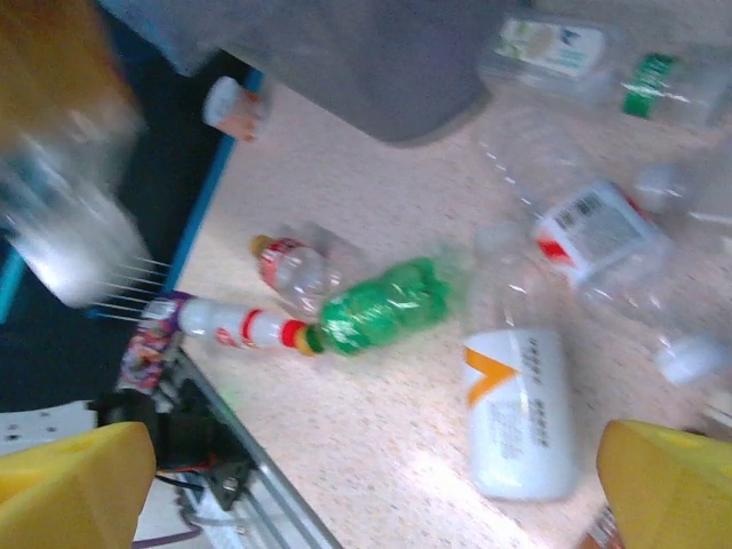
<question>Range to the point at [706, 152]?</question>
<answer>Around 28.9 cm.</answer>
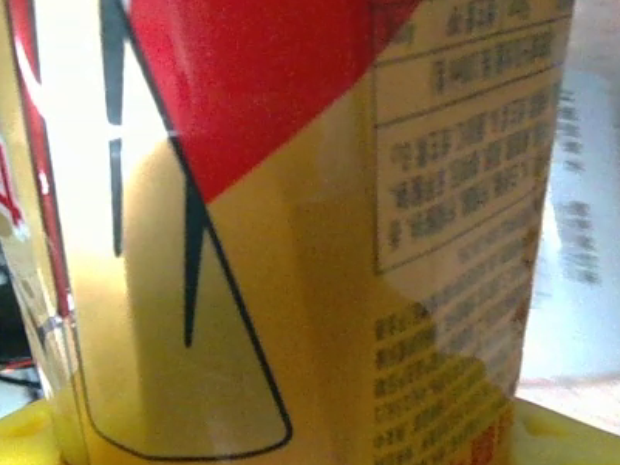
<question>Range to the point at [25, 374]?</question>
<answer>Around 54.5 cm.</answer>
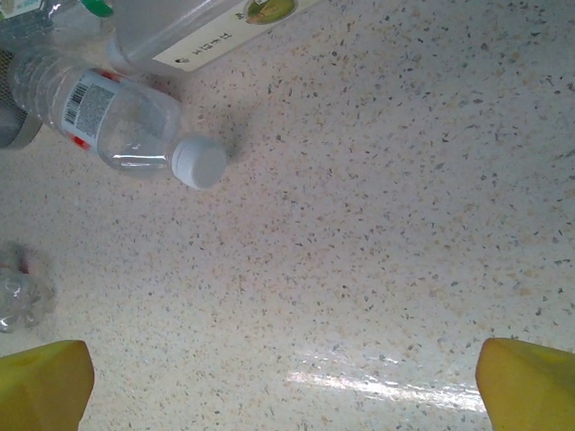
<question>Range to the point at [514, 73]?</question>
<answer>Around 17.4 cm.</answer>
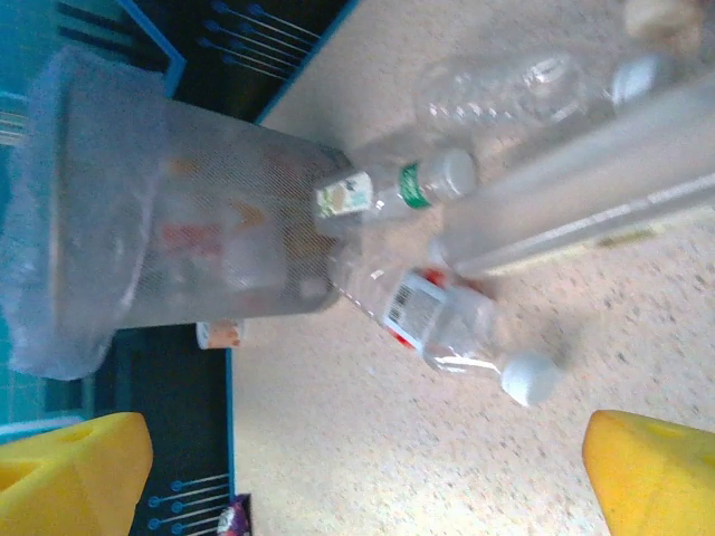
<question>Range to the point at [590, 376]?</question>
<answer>Around 26.6 cm.</answer>
